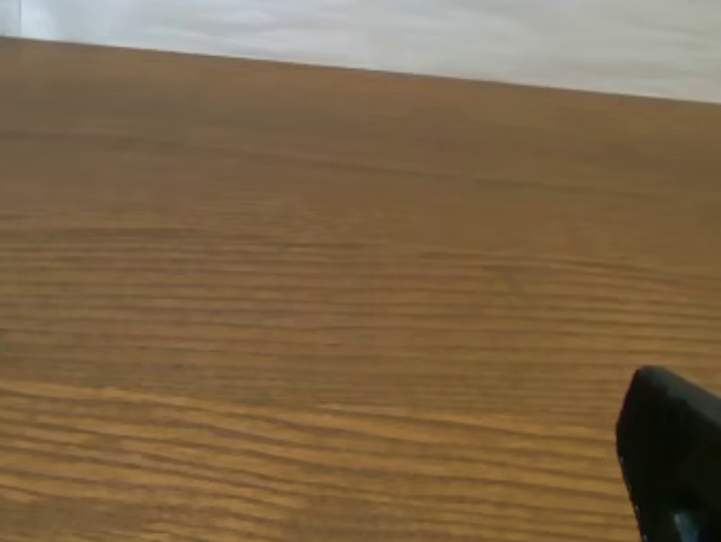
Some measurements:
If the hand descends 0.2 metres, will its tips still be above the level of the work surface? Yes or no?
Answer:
No
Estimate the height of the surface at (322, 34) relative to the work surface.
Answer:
Its height is 0.030 metres.
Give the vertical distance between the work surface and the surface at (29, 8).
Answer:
Its height is 0.030 metres.
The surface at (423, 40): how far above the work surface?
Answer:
It's 0.034 metres up.
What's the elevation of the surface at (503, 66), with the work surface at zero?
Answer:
It's 0.016 metres up.
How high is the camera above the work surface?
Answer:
The camera is at 0.250 metres.
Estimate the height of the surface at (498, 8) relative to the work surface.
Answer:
Its height is 0.070 metres.
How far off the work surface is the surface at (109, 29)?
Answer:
Its height is 0.016 metres.
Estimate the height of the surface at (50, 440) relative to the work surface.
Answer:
It's 0.000 metres up.
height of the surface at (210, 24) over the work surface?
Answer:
It's 0.030 metres up.
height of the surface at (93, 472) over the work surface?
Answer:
Its height is 0.000 metres.
